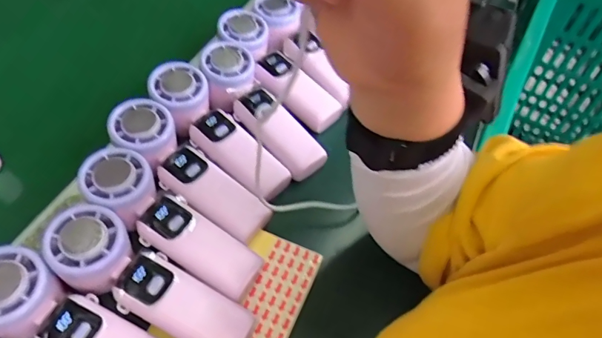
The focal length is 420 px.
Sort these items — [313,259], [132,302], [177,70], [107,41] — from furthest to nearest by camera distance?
[107,41], [177,70], [313,259], [132,302]

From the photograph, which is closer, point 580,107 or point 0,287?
point 0,287

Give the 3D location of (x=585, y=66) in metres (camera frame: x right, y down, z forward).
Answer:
(0.446, -0.161, 0.667)

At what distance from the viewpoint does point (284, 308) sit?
0.34m

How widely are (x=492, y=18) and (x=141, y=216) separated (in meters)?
0.29

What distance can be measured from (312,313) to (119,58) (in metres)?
0.52

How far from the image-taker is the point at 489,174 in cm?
27.5

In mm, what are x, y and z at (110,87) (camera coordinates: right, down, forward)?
(-327, -139, 727)

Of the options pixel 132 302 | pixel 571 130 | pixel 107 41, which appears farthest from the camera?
pixel 571 130

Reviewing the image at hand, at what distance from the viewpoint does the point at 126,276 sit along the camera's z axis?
31.4cm

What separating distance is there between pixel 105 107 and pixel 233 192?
18.97 inches

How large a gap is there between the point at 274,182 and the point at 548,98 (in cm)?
58.3

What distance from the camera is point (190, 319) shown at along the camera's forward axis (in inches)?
12.33

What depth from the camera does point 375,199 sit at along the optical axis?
27.4cm

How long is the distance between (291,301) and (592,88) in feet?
2.09

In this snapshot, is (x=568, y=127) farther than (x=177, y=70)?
Yes

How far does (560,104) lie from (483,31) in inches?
24.73

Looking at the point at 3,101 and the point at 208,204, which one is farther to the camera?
the point at 3,101

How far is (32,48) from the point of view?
0.70 m

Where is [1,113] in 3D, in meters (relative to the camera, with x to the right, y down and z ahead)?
(-0.512, -0.095, 0.727)

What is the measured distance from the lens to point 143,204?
35.8 cm

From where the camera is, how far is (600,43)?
0.63 meters

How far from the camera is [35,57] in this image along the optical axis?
0.70m
